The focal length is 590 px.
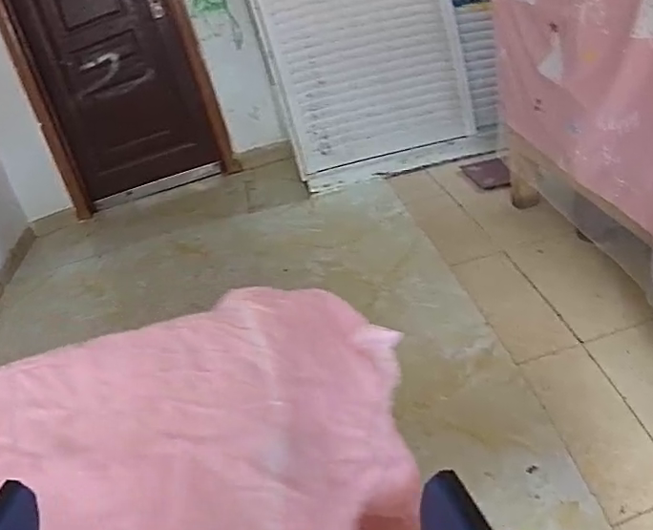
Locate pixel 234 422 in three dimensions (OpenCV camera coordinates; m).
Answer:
(-0.041, 0.072, 0.257)

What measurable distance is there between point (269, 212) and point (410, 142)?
68.1cm

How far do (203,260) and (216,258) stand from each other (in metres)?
0.050

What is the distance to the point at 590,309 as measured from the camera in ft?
4.835

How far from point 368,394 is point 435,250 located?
1605 mm

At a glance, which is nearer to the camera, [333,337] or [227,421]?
[227,421]

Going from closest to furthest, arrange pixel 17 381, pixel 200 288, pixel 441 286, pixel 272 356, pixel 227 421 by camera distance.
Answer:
pixel 227 421
pixel 272 356
pixel 17 381
pixel 441 286
pixel 200 288

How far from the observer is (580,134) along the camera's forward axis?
147.7 centimetres

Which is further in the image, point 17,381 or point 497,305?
point 497,305

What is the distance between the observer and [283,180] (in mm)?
2741

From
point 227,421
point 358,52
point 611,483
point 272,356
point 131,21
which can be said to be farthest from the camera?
point 131,21

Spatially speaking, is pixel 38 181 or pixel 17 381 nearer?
pixel 17 381

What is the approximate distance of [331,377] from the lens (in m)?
0.321

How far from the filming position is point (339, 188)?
250.0 cm

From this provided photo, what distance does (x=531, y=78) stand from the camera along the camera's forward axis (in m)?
1.648

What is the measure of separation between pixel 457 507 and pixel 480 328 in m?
1.471

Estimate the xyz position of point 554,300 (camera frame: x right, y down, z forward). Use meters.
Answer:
(0.637, 0.083, 1.545)

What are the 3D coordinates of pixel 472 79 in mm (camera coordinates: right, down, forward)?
(648, -805, 2411)

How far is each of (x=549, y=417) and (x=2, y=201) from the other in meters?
2.668

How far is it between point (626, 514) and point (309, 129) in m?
1.897

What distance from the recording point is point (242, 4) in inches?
103.28

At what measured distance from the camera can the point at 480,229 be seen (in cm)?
196.1

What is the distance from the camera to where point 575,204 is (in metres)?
1.693
